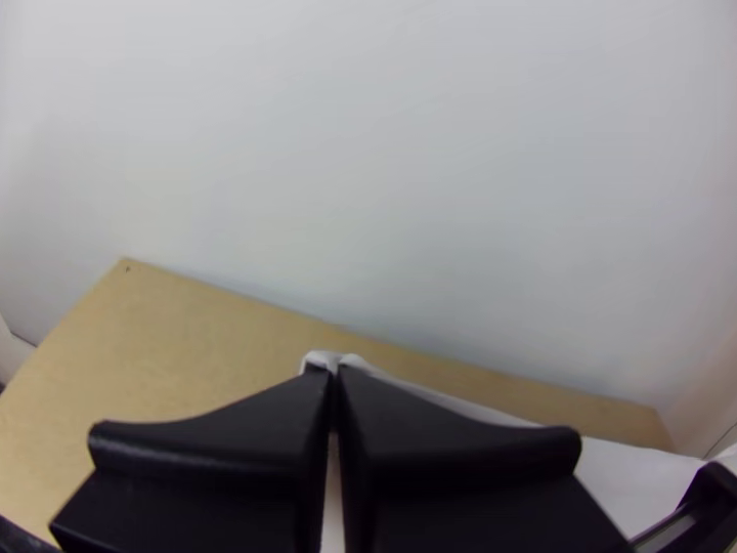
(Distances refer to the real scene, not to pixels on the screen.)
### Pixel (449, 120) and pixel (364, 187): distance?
12.9 cm

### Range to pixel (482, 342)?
54.6 cm

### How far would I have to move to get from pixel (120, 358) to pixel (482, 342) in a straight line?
51.0 cm

